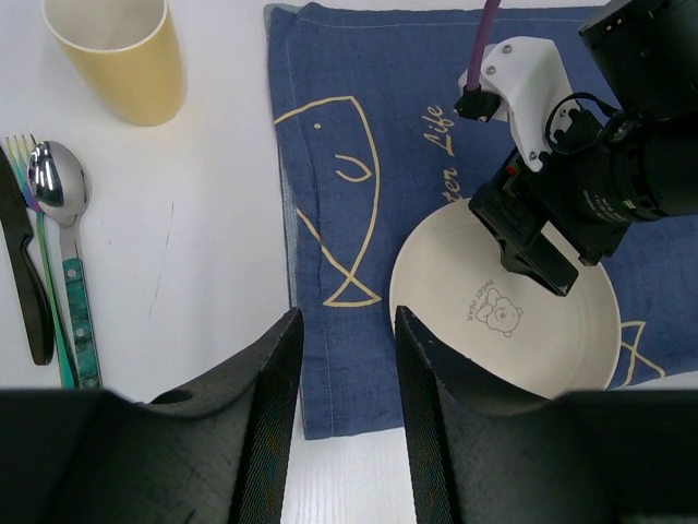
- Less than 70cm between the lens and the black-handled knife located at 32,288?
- Yep
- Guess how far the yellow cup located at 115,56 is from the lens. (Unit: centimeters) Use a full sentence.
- The z-distance from the camera to the yellow cup located at 115,56 is 28.4cm.
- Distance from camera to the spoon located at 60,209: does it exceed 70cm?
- Nope
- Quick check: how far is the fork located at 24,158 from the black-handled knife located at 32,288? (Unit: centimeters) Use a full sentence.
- The real-world distance between the fork located at 24,158 and the black-handled knife located at 32,288 is approximately 11.4cm.
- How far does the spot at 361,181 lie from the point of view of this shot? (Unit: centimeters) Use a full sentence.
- From where the picture was taken, the spot at 361,181 is about 38.3cm away.
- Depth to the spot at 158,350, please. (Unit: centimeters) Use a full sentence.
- The spot at 158,350 sits 32.1cm from the camera.
